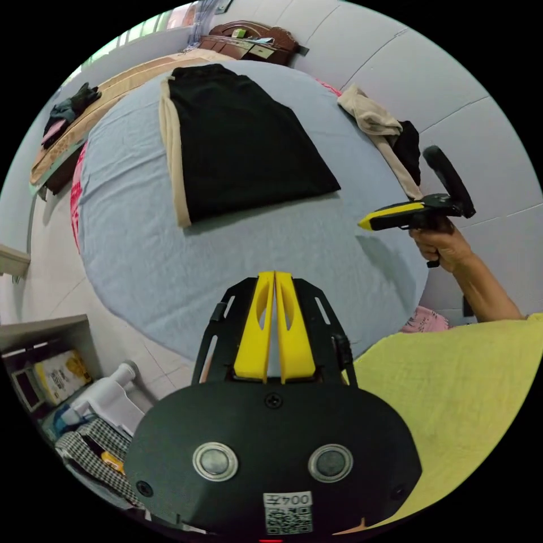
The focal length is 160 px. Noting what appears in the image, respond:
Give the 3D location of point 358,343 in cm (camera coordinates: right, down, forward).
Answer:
(18.4, 14.5, 30.2)

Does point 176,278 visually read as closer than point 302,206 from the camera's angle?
Yes

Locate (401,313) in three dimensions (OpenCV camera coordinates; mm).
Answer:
(368, 106, 367)

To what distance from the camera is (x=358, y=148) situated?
399 millimetres

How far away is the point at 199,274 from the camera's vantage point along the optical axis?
0.220 m

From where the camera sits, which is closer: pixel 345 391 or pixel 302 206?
pixel 345 391

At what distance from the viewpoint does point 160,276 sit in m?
0.200

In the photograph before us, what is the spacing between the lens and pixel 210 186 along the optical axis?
218 millimetres

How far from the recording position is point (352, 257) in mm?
318

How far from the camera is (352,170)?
0.362m

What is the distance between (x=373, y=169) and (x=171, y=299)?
662 millimetres

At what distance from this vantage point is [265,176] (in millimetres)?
258

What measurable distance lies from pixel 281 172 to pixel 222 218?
0.486ft

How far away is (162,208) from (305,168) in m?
0.284

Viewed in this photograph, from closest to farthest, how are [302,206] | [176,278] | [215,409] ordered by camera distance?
[215,409] → [176,278] → [302,206]

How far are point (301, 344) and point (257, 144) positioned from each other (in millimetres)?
356

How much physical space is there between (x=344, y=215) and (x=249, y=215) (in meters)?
0.215

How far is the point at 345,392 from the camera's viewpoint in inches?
1.86

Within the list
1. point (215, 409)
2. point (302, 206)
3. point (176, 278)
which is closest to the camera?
point (215, 409)

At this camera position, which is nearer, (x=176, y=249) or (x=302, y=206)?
(x=176, y=249)

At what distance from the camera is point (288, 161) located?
0.276 m

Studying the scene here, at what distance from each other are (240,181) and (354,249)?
0.268 m

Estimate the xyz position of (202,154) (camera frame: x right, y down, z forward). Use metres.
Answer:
(-0.128, -0.217, 0.217)
